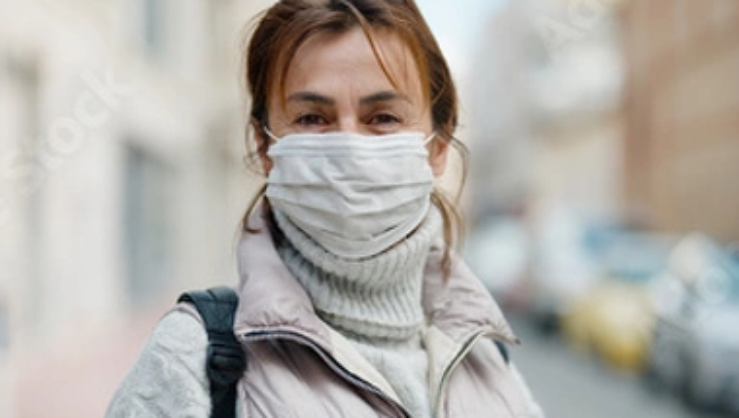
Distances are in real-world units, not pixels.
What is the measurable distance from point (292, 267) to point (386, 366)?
0.71ft

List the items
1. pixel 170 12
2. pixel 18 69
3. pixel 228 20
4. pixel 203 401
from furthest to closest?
pixel 228 20 > pixel 170 12 > pixel 18 69 > pixel 203 401

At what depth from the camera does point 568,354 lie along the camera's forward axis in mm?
17982

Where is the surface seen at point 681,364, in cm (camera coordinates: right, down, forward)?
(332, 166, 1179)

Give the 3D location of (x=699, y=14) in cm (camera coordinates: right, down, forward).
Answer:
(554, -327, 1888)

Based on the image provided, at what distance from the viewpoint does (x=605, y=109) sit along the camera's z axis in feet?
128

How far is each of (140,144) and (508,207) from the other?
155 ft

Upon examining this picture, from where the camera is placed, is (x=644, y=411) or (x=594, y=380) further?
(x=594, y=380)

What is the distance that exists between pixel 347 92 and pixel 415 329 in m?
0.41

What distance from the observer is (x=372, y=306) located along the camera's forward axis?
5.75 feet

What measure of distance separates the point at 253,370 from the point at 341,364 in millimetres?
131

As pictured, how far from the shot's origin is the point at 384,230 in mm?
1750

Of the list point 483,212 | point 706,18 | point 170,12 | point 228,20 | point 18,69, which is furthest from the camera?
point 483,212

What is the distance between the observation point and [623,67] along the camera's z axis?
97.2 feet

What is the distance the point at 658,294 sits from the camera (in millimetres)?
13817

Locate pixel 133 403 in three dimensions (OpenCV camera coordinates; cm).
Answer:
(-33, 27, 153)

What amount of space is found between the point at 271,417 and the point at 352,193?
1.22ft

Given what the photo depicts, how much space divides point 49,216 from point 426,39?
46.0 ft

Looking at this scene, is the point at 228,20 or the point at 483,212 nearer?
the point at 228,20

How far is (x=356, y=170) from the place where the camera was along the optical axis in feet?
5.65

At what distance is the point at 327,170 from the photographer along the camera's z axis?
1.70 metres

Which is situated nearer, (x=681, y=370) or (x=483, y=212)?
(x=681, y=370)

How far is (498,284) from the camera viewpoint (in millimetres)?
26241
